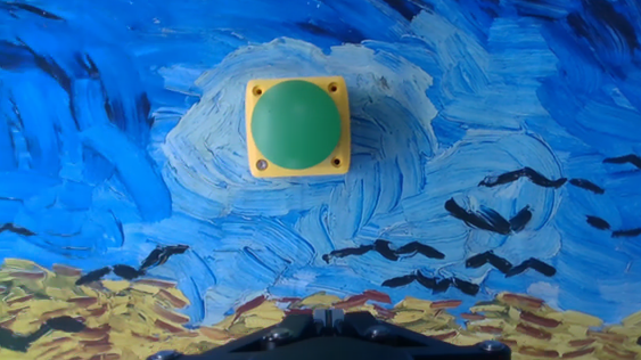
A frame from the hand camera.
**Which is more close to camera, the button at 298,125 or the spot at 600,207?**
button at 298,125

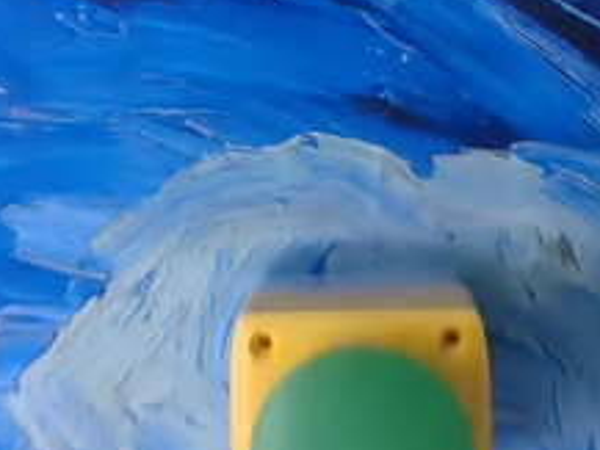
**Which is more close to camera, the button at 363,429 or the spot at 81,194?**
button at 363,429

